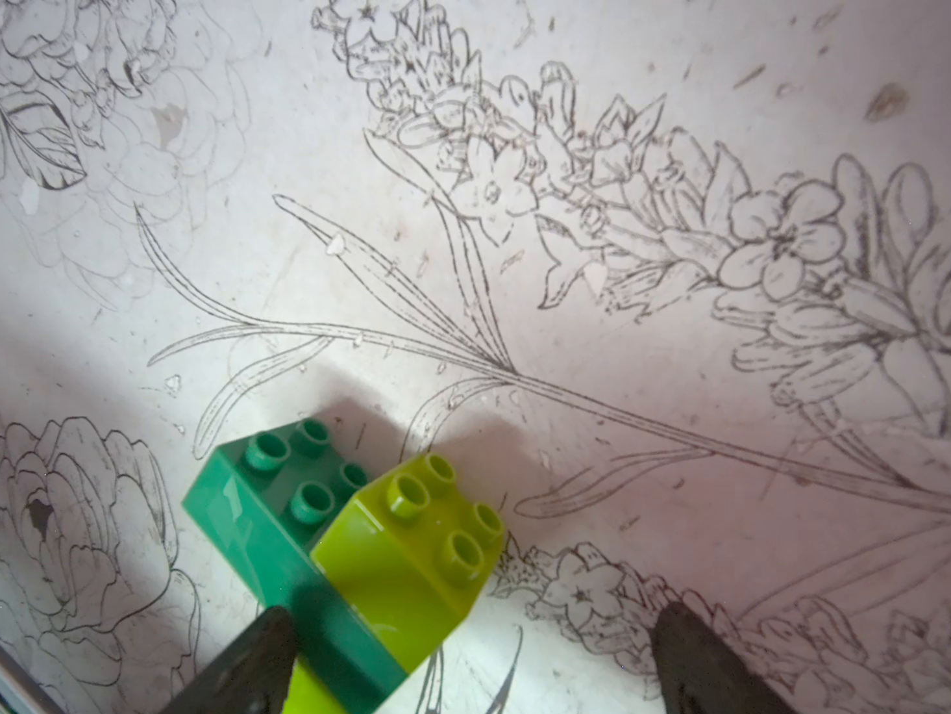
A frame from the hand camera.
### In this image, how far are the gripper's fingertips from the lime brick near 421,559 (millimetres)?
22 mm

